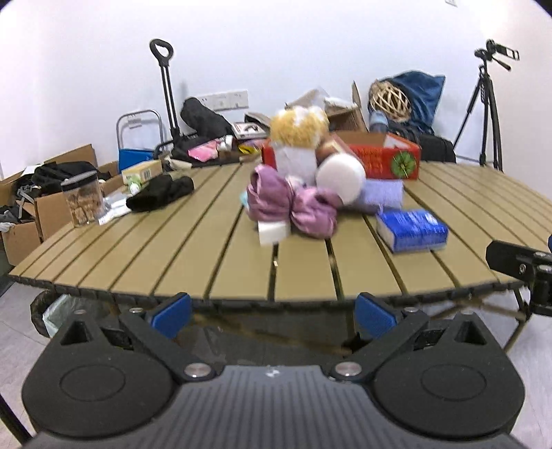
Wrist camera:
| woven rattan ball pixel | no woven rattan ball visible |
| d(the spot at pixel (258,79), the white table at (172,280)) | white table not visible |
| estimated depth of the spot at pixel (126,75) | 106.1 centimetres |
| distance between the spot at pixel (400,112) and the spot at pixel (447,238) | 91.8 centimetres |
